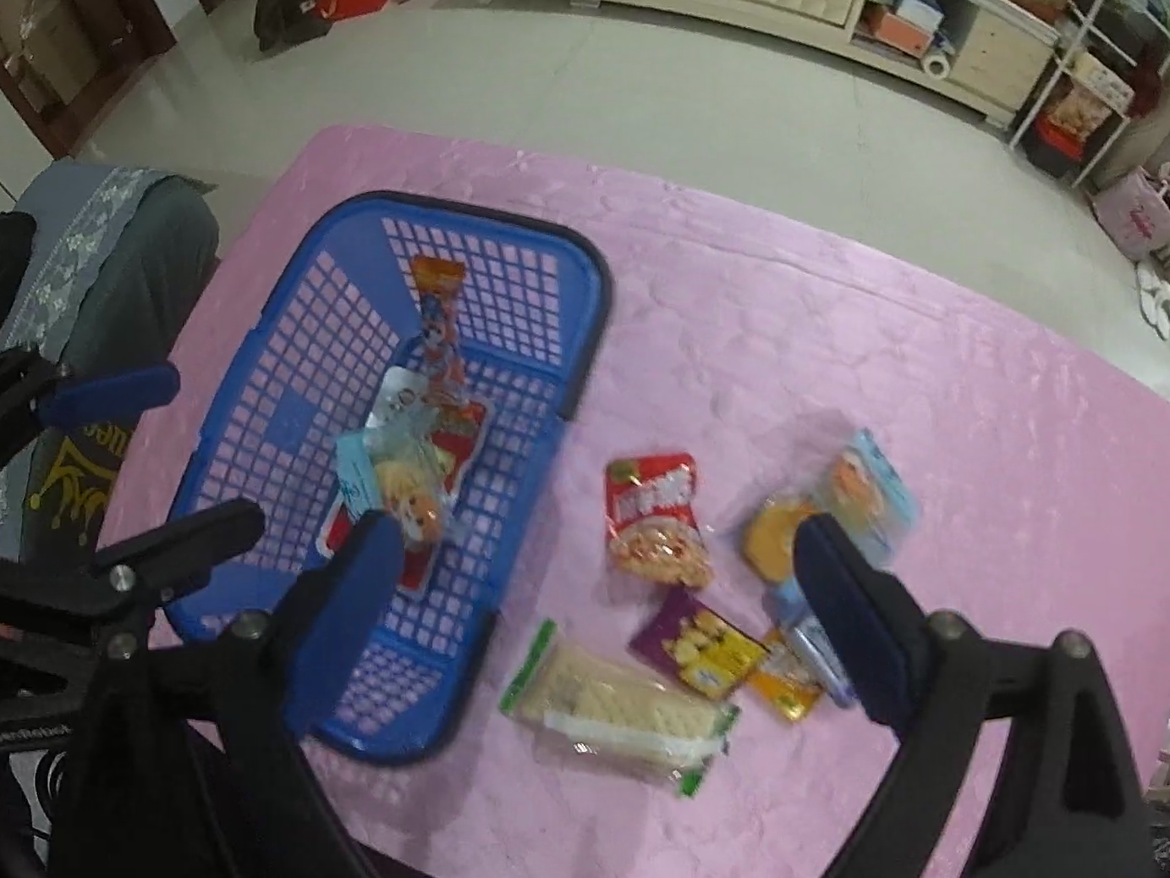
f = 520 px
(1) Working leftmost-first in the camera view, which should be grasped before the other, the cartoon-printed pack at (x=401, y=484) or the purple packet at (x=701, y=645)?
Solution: the cartoon-printed pack
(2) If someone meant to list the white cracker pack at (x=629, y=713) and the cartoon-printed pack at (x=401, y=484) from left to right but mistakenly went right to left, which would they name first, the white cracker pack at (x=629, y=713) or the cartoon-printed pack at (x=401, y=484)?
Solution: the white cracker pack
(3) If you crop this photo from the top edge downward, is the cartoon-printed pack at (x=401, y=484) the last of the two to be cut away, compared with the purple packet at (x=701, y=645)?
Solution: no
